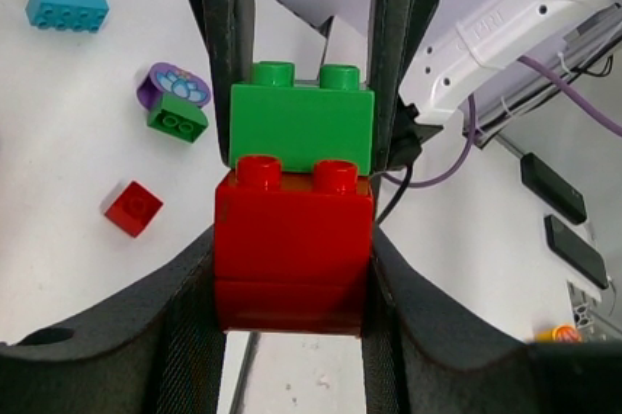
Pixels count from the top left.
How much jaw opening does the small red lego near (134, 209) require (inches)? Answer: 1.2in
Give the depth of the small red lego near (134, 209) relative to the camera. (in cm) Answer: 45.3cm
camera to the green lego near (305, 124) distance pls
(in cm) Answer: 12.5cm
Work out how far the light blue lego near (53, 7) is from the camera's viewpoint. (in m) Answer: 0.499m
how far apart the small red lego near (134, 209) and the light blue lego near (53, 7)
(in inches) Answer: 7.9in
